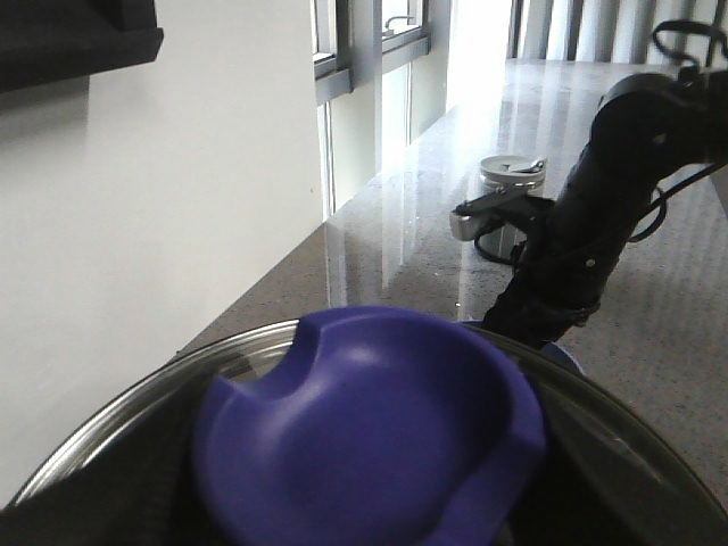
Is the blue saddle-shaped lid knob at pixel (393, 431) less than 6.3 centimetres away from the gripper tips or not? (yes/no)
yes
